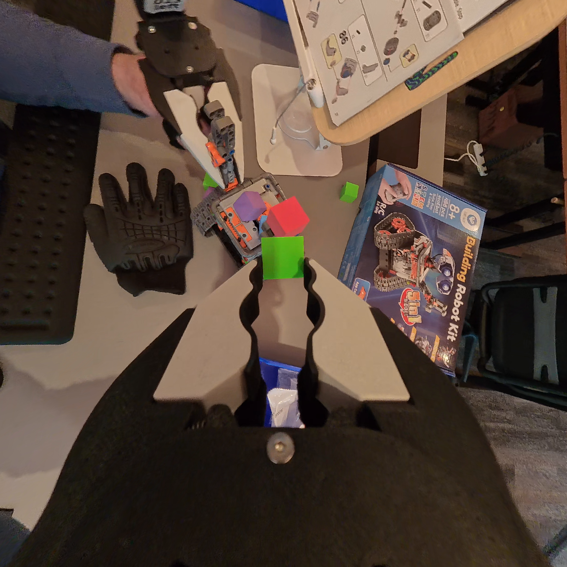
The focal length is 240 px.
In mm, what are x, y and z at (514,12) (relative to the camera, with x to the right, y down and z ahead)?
(192, -224, 197)

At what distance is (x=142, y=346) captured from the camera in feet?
1.222

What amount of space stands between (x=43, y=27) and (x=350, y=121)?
0.359 meters

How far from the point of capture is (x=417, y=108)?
0.246 metres

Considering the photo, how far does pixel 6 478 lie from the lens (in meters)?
0.322

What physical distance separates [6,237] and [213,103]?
356mm

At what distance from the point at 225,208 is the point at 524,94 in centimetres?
260.3

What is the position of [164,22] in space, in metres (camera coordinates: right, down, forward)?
(-0.116, -0.254, 0.231)

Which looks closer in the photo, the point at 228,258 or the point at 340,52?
the point at 340,52

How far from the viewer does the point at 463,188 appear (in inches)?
73.97

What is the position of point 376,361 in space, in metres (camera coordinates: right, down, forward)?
(0.028, 0.024, 0.072)

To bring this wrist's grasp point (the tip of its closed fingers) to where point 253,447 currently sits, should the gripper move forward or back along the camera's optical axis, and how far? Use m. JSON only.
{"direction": "back", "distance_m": 0.103}

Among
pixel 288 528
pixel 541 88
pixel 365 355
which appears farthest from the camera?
pixel 541 88

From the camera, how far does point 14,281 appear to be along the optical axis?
1.080ft

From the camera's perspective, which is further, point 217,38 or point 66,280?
point 217,38

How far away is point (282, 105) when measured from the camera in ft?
1.501

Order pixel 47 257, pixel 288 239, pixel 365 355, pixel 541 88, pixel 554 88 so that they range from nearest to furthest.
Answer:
pixel 365 355 → pixel 288 239 → pixel 47 257 → pixel 554 88 → pixel 541 88

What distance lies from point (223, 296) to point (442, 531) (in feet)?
0.284

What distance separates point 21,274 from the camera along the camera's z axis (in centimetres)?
33.2

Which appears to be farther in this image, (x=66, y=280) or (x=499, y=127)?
(x=499, y=127)

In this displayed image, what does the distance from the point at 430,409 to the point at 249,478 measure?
0.047 m

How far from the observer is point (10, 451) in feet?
1.071

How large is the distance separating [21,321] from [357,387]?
463 mm

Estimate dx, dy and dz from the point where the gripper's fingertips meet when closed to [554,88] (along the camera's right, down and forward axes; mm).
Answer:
(1513, -1074, 1175)

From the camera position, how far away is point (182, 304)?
1.282 feet

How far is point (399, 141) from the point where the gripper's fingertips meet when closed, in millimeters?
521

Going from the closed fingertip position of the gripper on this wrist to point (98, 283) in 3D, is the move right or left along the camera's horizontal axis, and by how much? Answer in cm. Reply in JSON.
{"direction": "left", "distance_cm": 28.9}
